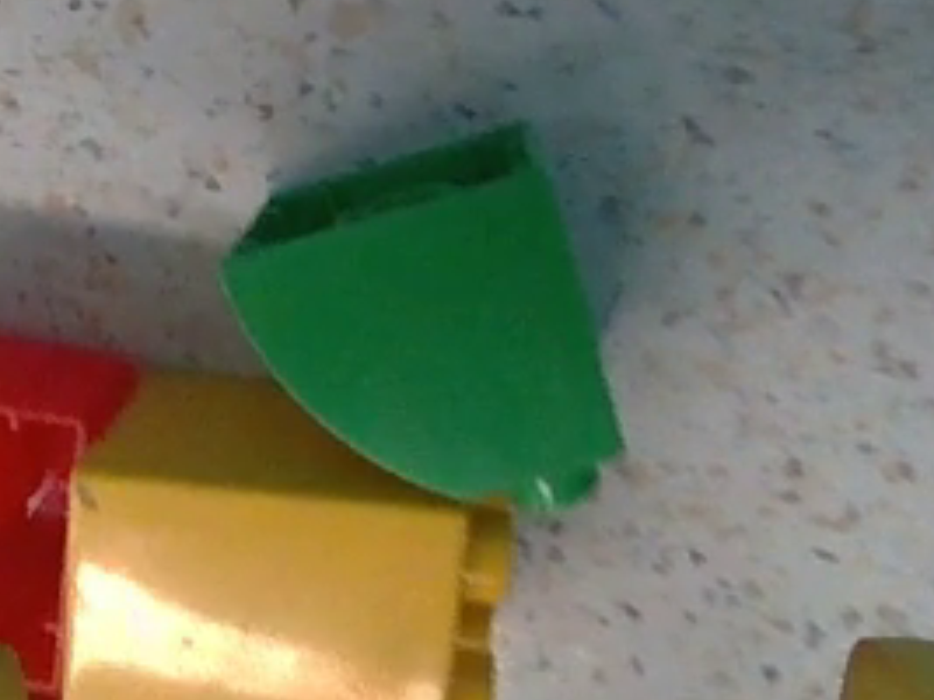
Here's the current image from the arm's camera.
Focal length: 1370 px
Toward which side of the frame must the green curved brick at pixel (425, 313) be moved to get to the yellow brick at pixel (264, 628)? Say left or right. left
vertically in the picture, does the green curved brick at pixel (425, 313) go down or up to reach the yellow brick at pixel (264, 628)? down
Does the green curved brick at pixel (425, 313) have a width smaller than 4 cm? yes
